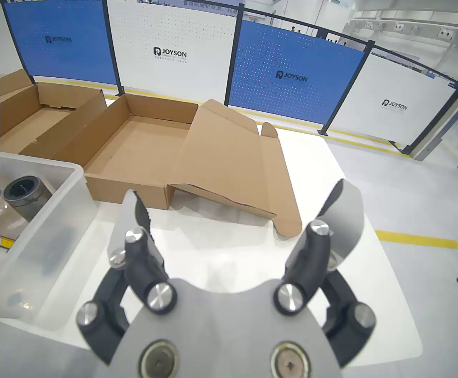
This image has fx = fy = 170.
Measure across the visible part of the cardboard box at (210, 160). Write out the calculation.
Actual size: about 47.7 cm
Edges: (77, 135), (288, 175)
Size in pixels = sqrt((288 - 77)^2 + (175 - 135)^2) = 215 px
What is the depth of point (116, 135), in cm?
43.7
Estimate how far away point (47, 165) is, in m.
0.238
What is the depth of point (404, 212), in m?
1.531
